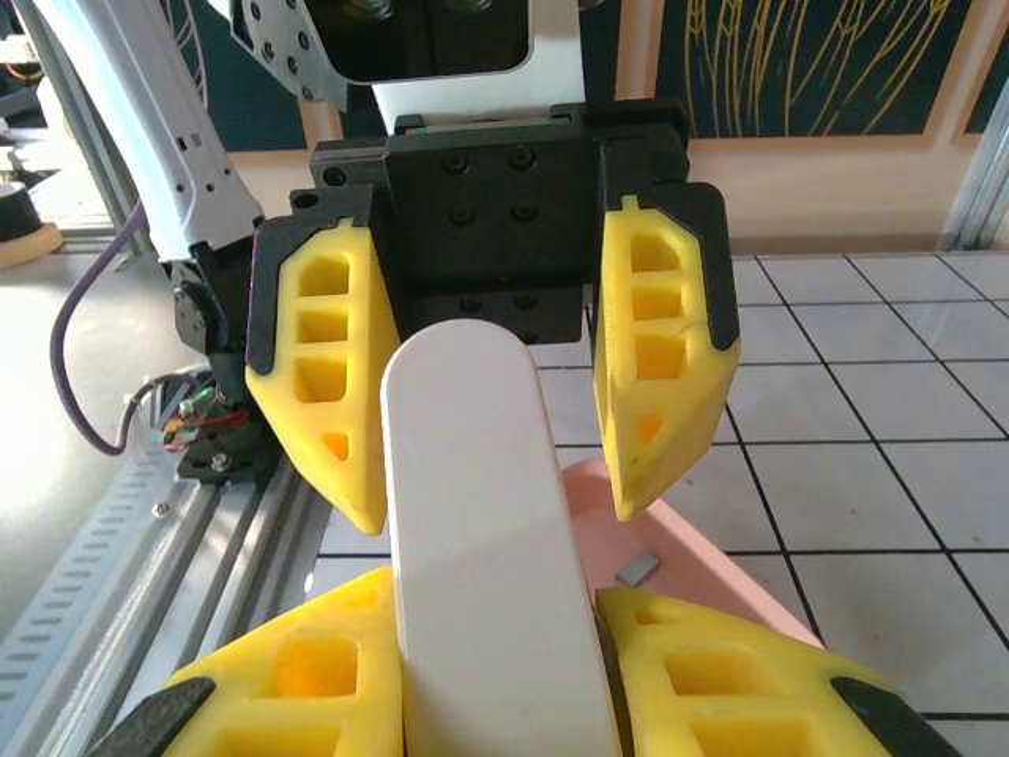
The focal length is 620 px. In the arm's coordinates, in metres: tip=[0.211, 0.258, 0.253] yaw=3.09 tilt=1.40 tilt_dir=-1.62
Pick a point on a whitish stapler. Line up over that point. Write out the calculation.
Whitish stapler: pixel (489, 536)
Going straight down, the gripper lands at: (517, 614)
Offset right in the image ≈ -0.004 m
Offset up in the image ≈ -0.006 m (measured in the arm's xy plane; from this camera angle, the point appears above the landing spot)
Image right, in the arm's axes = (cos(yaw), sin(yaw)) = (cos(3.09), sin(3.09)) = (-0.999, 0.052)
Image up, in the arm's axes = (-sin(yaw), cos(yaw)) = (-0.052, -0.999)
Move = offset right * image right + offset up * image up = -0.004 * (-0.999, 0.052) + (-0.006) * (-0.052, -0.999) = (0.004, 0.006) m
New position = tip + move = (0.211, 0.258) + (0.004, 0.006) = (0.215, 0.264) m
Distance to move = sqrt(0.004^2 + 0.006^2) = 0.007 m
Already lined up (within 0.02 m)? 0.007 < 0.02, so yes
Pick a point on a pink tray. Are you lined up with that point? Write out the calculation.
Pink tray: pixel (741, 576)
Going straight down, the gripper lands at: (517, 614)
Offset right in the image ≈ 0.124 m
Offset up in the image ≈ 0.152 m
Image right, in the arm's axes = (cos(yaw), sin(yaw)) = (cos(3.09), sin(3.09)) = (-0.999, 0.052)
Image up, in the arm's axes = (-sin(yaw), cos(yaw)) = (-0.052, -0.999)
Move = offset right * image right + offset up * image up = 0.124 * (-0.999, 0.052) + 0.152 * (-0.052, -0.999) = (-0.132, -0.145) m
New position = tip + move = (0.211, 0.258) + (-0.132, -0.145) = (0.079, 0.113) m
Distance to move = sqrt((-0.132)^2 + (-0.145)^2) = 0.196 m
Lined up (within 0.02 m)? 0.196 >= 0.02, so no
